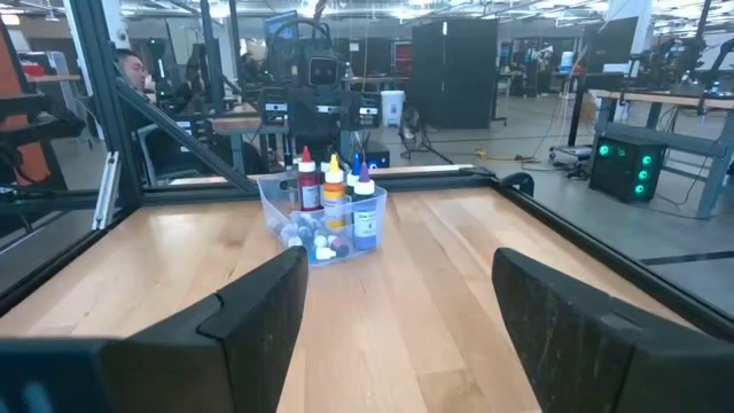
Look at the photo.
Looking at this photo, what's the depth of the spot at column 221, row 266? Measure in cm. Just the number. 49.3
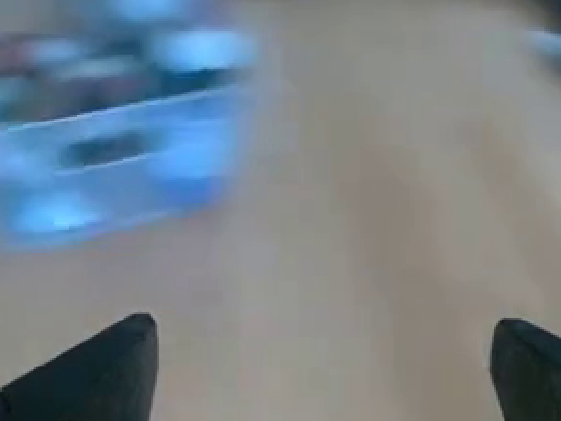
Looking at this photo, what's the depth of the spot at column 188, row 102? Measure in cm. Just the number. 26.6
